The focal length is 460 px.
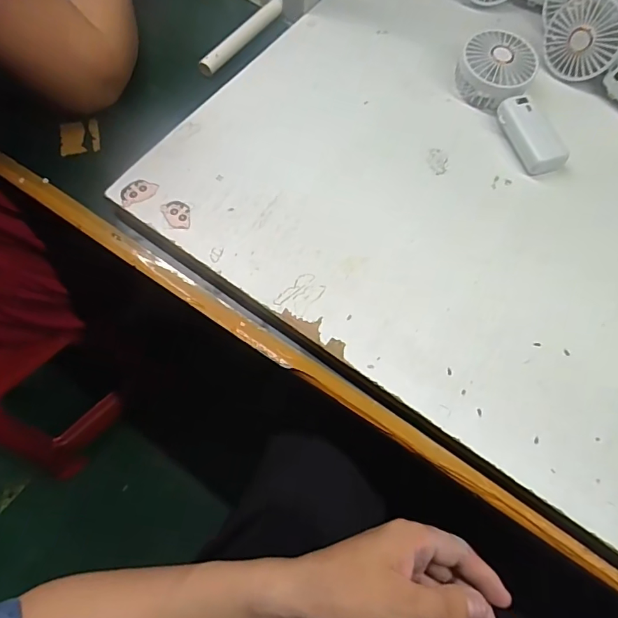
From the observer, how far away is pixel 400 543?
317 millimetres

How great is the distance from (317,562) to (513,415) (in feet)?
0.704

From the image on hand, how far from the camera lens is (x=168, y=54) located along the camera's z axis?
2.413 feet

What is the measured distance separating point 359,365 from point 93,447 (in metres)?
1.022

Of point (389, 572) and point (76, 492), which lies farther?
point (76, 492)

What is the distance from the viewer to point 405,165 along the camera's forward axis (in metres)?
0.522

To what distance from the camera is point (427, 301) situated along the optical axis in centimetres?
45.1

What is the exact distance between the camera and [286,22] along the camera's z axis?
62.9cm

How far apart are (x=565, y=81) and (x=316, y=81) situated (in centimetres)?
32.2

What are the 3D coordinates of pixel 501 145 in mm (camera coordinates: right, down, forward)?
(228, -194, 543)

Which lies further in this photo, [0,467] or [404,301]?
[0,467]

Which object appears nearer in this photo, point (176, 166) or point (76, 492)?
point (176, 166)

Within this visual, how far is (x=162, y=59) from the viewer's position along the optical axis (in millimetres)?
735

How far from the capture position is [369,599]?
28.7 cm

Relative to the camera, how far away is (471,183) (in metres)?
0.517

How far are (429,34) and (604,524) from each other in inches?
24.10

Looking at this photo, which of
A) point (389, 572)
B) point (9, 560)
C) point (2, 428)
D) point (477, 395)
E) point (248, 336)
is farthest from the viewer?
point (9, 560)

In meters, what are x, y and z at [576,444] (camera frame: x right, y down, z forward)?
(0.234, 0.118, 0.398)

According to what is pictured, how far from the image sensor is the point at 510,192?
517 mm

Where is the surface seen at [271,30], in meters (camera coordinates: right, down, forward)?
(-0.051, -0.379, 0.620)

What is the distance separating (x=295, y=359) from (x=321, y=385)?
0.116 ft

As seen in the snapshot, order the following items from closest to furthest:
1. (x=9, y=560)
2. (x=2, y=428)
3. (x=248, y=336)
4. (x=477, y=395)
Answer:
(x=477, y=395) < (x=248, y=336) < (x=2, y=428) < (x=9, y=560)

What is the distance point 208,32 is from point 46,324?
1.718ft
